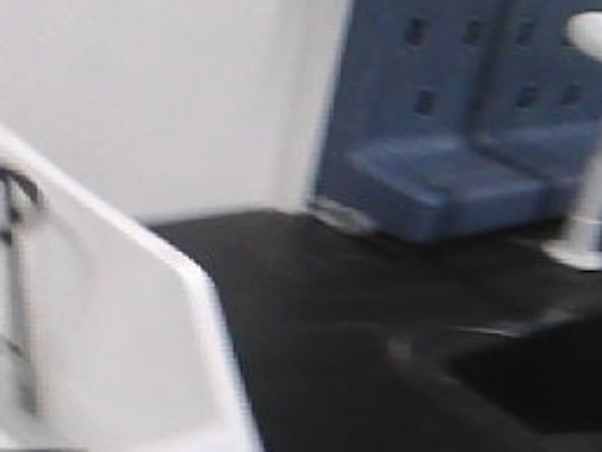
Prompt: How far is the spot at <157, 19> from where the picture was taken (inches)? Leave out the unit.
Response: 28

Prompt: Let me know the depth of the spot at <558, 313>. (Unit: inches) Leave out the unit.
Response: 31

Prompt: The spot at <332, 273> nearer to the lens than the spot at <570, 94>? Return a boolean.
Response: True

Prompt: Tell me: the spot at <262, 203> or the spot at <330, 427>, which is nearer the camera?
Response: spot at <330, 427>

Prompt: How far is the spot at <558, 313> from the spot at <332, 273> (inches)? Leave out the unit.
Response: 6

Prompt: Report the point-to-point distance between the spot at <262, 203> and the spot at <570, 94>. (Unit: inches) Leave out the unit.
Response: 13

Prompt: From the camera, how far is the spot at <446, 175> (inches)? Leave out the unit.
Response: 33

